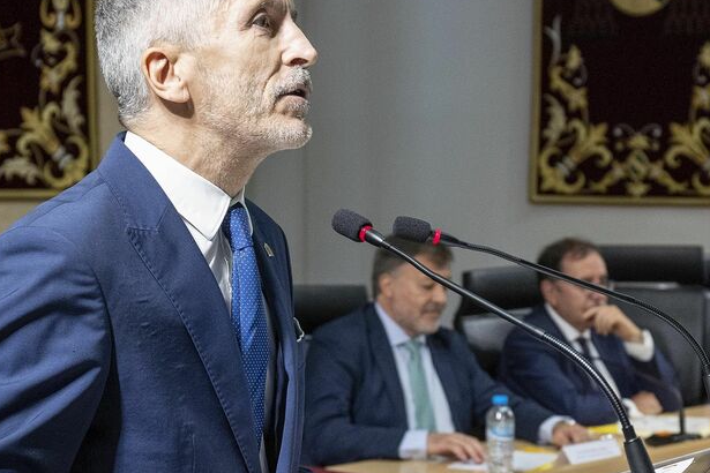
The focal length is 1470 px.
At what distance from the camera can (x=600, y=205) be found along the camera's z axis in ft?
26.0

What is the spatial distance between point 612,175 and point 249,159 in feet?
22.0

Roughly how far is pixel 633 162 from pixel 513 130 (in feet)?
2.64

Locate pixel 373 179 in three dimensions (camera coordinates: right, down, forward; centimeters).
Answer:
(11, -34, 888)

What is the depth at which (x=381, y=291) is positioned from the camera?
4.04 meters

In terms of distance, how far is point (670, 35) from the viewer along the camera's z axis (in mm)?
7637

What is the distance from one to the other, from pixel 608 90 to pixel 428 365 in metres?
4.01

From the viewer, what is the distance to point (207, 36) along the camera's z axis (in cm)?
125

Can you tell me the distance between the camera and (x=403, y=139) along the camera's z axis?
877cm

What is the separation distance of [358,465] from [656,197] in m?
4.67

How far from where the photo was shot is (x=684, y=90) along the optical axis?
24.9 ft

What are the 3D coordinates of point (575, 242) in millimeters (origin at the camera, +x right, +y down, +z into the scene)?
(688, 20, 4583)

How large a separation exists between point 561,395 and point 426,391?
513mm

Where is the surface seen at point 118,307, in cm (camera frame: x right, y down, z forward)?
(-18, 5, 114)

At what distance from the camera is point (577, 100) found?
26.1 feet

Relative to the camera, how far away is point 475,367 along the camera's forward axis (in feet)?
14.1

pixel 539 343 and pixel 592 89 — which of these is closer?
pixel 539 343

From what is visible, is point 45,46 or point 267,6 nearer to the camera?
point 267,6

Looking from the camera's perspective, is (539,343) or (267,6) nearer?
(267,6)

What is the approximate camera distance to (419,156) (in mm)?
8710

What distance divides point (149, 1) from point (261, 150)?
6.2 inches

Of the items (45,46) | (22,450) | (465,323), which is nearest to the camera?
(22,450)

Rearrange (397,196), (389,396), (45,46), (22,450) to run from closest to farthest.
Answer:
(22,450) < (389,396) < (45,46) < (397,196)
